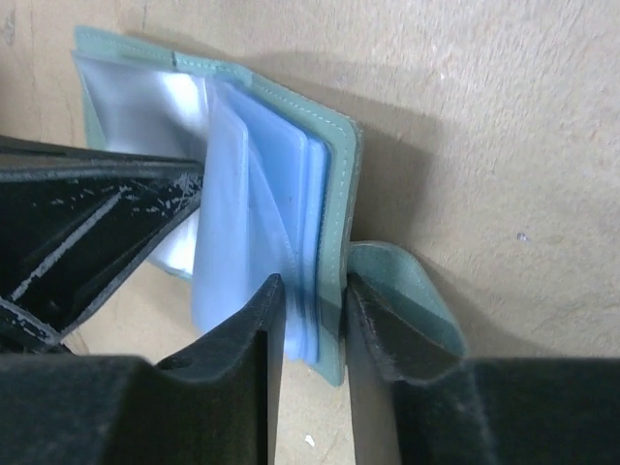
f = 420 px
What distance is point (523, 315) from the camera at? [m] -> about 0.117 m
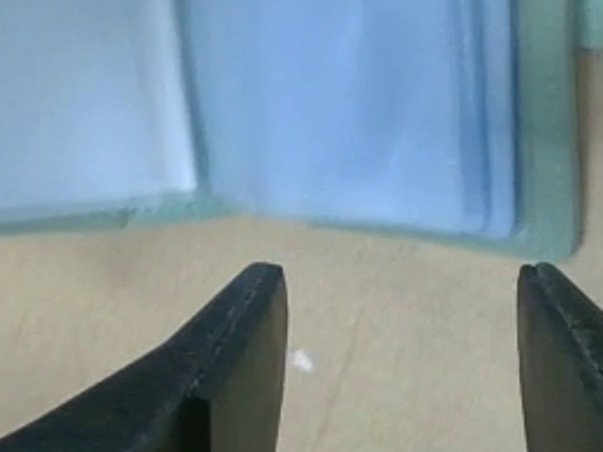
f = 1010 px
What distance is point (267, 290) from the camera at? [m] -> about 0.133 m
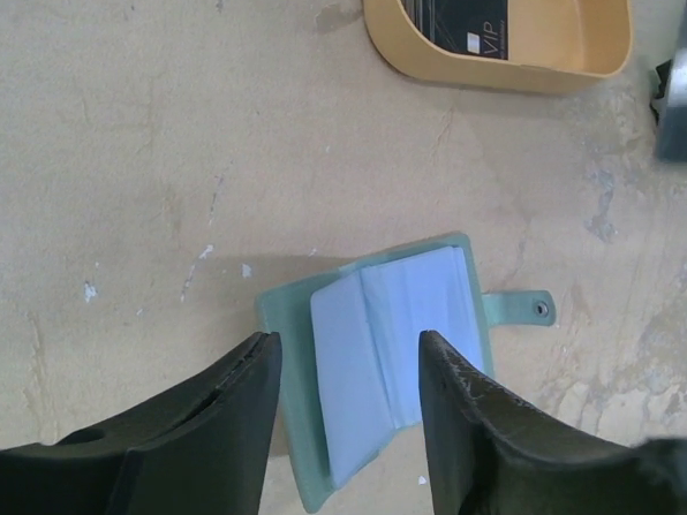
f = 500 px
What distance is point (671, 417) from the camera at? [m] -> about 0.393 m
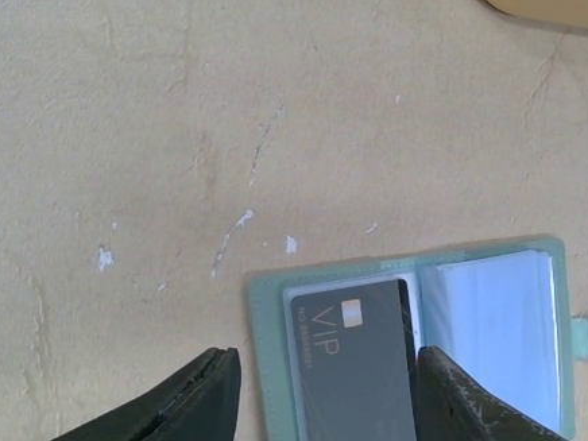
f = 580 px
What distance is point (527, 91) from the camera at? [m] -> about 0.280 m
